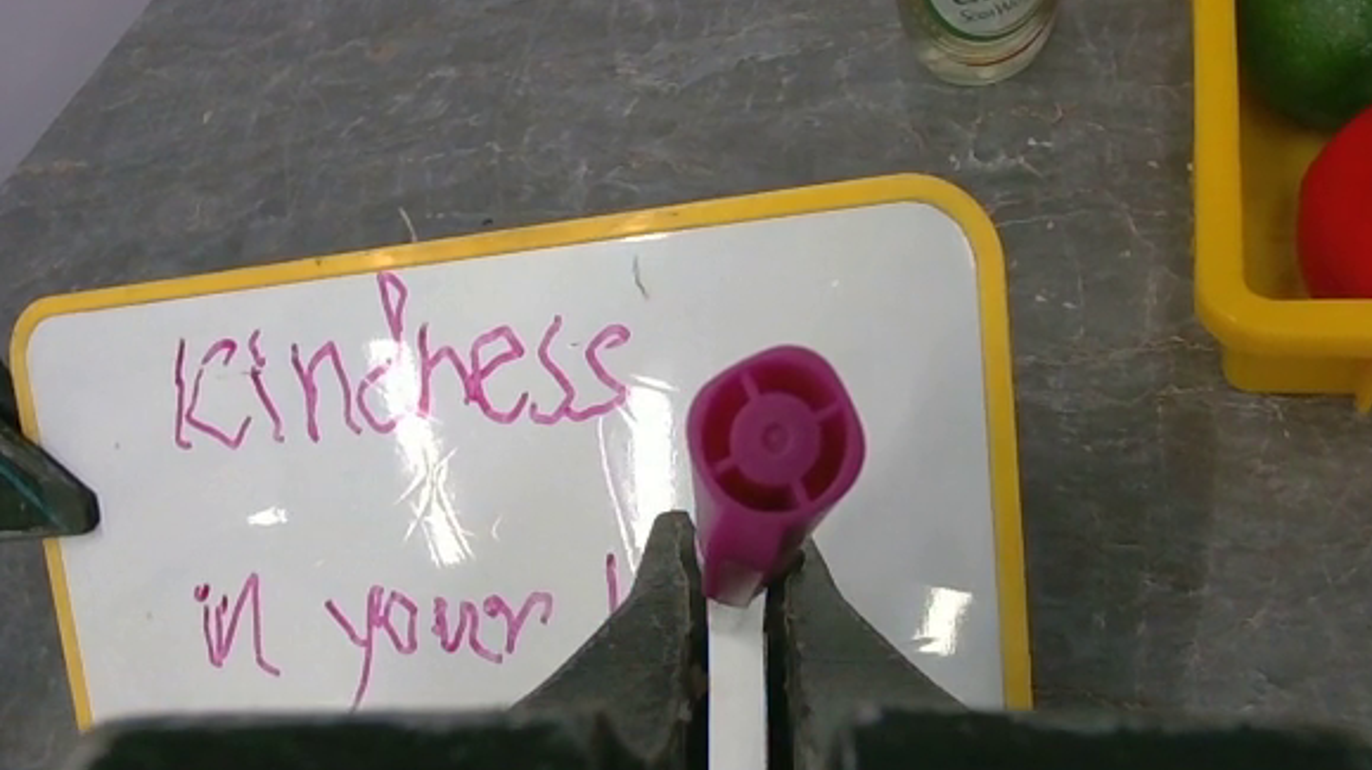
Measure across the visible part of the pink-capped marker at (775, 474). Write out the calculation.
Actual size ≈ 1.3 cm
Edges: (694, 482), (861, 467)
Size in pixels = sqrt((861 - 694)^2 + (482 - 467)^2) = 168 px
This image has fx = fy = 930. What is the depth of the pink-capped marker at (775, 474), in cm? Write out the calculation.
Distance = focal length * actual size / size in pixels = 930 * 1.3 / 168 = 7.2 cm
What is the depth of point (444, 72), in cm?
51.2
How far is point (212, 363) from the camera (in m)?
0.263
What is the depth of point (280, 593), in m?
0.267
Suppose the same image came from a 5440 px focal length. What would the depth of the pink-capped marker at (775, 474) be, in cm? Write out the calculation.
Distance = focal length * actual size / size in pixels = 5440 * 1.3 / 168 = 42.1 cm
